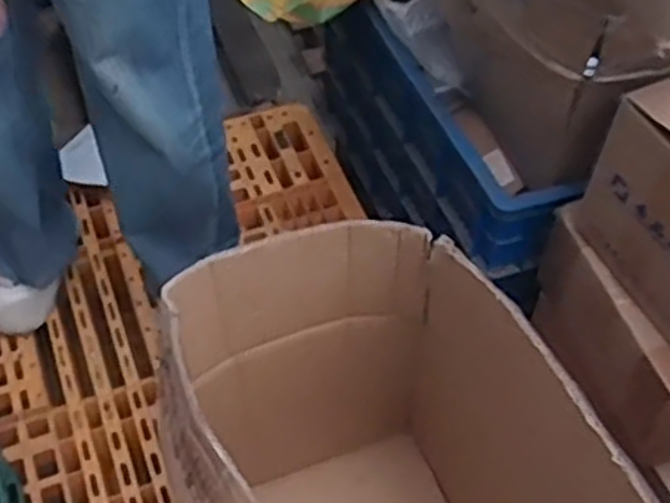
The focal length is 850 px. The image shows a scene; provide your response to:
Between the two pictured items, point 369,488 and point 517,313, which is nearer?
point 517,313

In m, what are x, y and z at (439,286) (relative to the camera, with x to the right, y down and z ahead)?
(0.110, 0.038, 0.885)

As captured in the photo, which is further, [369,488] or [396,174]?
[396,174]

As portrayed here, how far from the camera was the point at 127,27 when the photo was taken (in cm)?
91.6

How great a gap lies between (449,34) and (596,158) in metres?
0.324

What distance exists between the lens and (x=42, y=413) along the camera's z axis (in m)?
1.250

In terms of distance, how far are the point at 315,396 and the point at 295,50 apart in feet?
3.372

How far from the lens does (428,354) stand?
3.287 ft

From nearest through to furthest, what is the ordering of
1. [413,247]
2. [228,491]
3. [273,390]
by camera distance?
[228,491] < [413,247] < [273,390]

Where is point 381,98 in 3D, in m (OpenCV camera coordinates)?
(0.074, -0.237, 1.323)

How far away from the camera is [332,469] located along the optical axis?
114.2cm

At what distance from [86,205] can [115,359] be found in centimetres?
31.9

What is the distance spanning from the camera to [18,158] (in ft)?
3.693

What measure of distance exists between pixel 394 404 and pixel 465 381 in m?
0.148

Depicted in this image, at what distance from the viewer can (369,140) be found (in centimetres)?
142.6

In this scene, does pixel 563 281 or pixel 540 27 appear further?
pixel 563 281

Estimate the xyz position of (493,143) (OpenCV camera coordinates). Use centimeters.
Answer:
(22.4, -15.0, 119.0)

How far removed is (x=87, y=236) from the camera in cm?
147.8

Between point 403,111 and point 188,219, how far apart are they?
0.354 meters

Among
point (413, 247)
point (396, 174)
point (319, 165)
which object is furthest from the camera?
point (319, 165)

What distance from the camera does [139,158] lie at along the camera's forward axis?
105.0 cm

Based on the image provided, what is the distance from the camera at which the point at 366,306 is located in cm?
96.3

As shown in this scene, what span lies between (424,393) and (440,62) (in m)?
0.462
